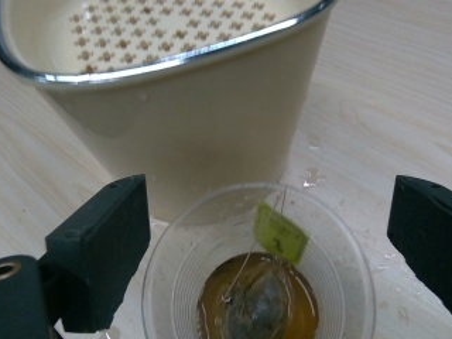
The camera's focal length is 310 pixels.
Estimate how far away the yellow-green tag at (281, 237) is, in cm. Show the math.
Actual span ≈ 3.6 cm
Edges: (256, 219), (303, 253)
Span in the image = √((303 - 256)² + (253 - 219)²) = 58 px
Depth = focal length · actual span / span in the image = 310 · 3.6 / 58 = 19.2 cm
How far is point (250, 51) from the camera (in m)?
0.106
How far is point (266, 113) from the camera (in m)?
0.141
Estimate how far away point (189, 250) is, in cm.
18.5
